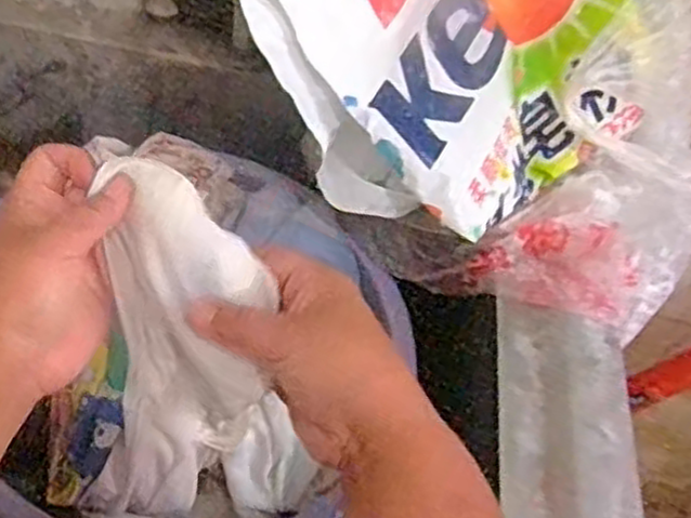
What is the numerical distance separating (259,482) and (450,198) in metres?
0.215

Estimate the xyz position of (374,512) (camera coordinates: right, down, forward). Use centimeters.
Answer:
(1.0, 11.1, 35.8)

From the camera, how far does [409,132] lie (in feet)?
1.704

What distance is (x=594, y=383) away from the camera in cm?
50.2

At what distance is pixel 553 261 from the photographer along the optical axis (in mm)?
545

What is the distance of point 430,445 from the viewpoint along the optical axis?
14.39 inches

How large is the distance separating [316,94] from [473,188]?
11.6 centimetres

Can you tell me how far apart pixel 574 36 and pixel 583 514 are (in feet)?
1.003

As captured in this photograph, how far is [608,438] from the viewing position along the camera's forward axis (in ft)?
1.582

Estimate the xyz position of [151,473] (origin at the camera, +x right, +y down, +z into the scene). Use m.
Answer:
(-0.118, 0.129, 0.463)

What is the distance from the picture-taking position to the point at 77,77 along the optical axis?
631 mm

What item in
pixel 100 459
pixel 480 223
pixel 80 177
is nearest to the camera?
pixel 80 177

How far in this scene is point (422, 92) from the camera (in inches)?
20.50

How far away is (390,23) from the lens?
0.523 metres

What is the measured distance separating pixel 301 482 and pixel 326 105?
245 mm

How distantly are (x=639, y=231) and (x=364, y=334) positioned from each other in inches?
10.38

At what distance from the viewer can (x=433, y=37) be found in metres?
0.533

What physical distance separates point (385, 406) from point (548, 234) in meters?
0.226

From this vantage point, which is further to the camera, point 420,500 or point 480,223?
point 480,223

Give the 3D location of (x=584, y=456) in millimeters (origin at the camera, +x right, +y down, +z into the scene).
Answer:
(126, 109, 471)

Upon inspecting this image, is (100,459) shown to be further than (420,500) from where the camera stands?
Yes

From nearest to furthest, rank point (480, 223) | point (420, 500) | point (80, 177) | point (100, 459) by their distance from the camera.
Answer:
point (420, 500) < point (80, 177) < point (100, 459) < point (480, 223)
